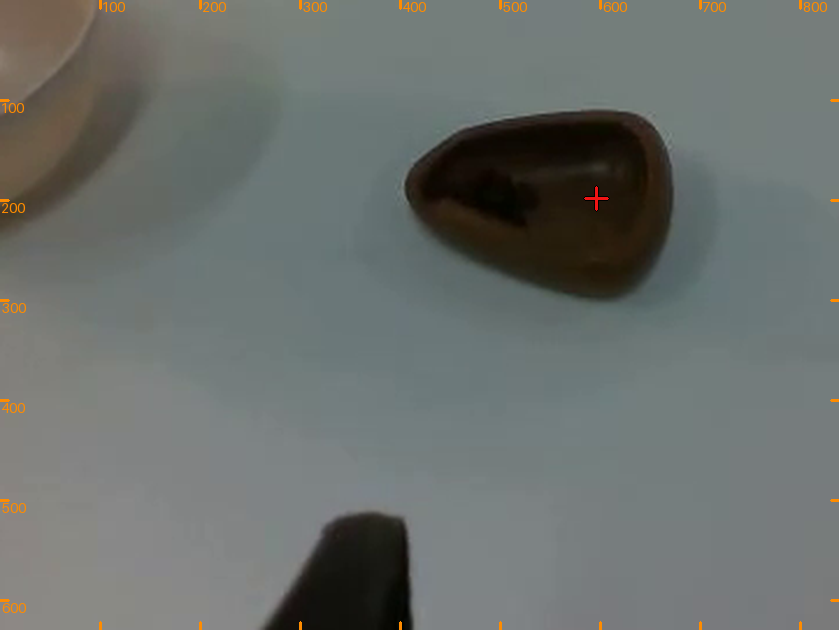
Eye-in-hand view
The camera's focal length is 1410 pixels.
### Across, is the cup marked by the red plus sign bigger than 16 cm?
Nope.

